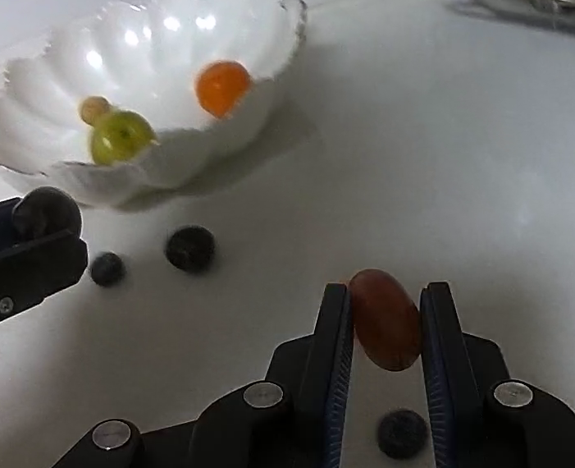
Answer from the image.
(1) If I'm looking through this camera, how far away is point 13,42?
[1] 19 inches
[2] 38 inches
Solution: [1] 19 inches
(2) the depth at point 549,318?
[1] 9 inches
[2] 5 inches
[3] 2 inches
Solution: [1] 9 inches
(3) Which is farther away in this picture, point 368,383 or point 574,141?
[1] point 574,141
[2] point 368,383
Solution: [1] point 574,141
